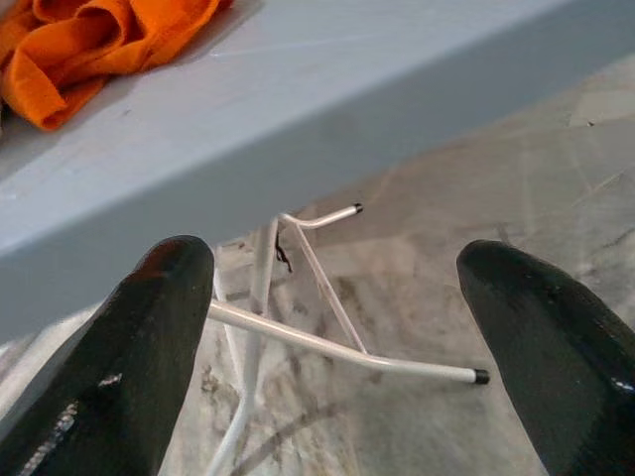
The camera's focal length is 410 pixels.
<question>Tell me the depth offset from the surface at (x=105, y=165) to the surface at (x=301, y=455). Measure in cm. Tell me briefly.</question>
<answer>Looks like 62.4 centimetres.</answer>
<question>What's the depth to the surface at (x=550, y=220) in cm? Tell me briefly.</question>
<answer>Maybe 97.9 centimetres.</answer>
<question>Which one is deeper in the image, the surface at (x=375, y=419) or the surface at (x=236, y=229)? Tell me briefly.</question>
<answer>Probably the surface at (x=375, y=419).</answer>
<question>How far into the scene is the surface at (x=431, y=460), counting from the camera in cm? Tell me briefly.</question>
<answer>Somewhere near 72.9 centimetres.</answer>
